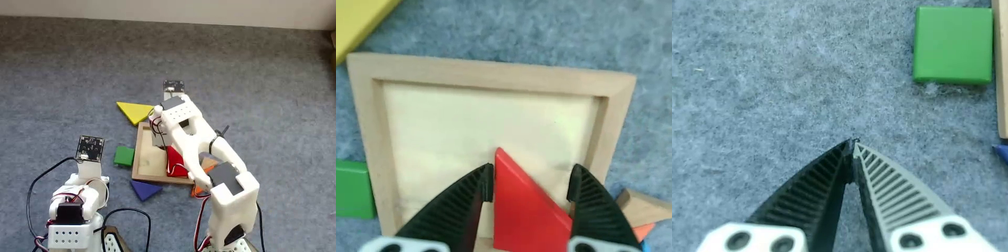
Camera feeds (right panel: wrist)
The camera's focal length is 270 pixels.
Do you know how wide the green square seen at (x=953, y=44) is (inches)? 1.4
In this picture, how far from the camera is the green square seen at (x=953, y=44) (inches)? 4.9
